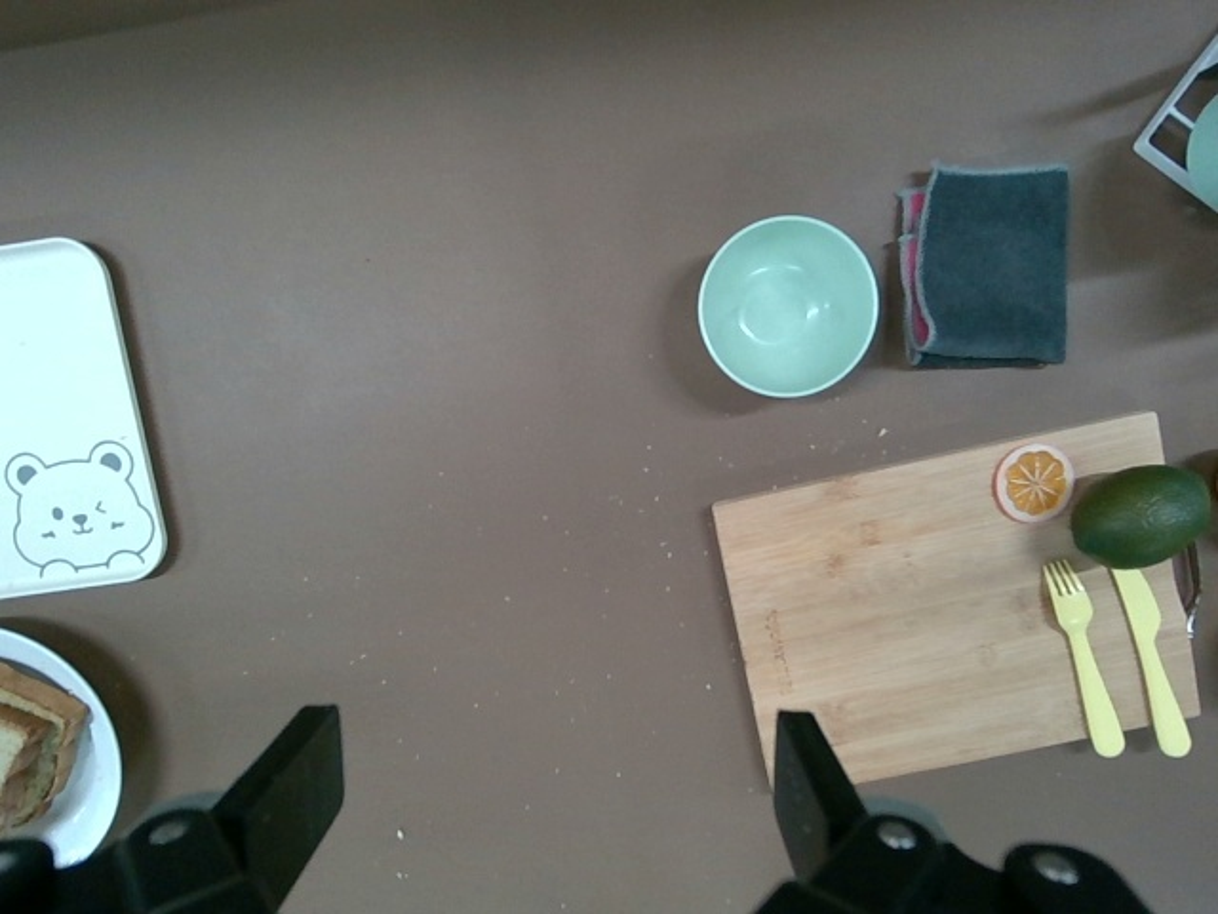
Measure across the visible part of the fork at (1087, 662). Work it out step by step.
Actual span: about 15.7 cm
Endpoints: (1057, 560), (1115, 755)
Span in the image = sqrt((1115 - 1057)^2 + (755 - 560)^2) = 203 px
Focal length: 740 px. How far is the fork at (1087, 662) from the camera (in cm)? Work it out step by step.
Distance = focal length * actual span / span in the image = 740 * 15.7 / 203 = 57.2 cm
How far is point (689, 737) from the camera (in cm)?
58.2
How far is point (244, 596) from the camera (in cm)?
58.6
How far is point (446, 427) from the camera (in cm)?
56.4
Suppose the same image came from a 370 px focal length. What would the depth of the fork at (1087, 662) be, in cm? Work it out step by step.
Distance = focal length * actual span / span in the image = 370 * 15.7 / 203 = 28.6 cm
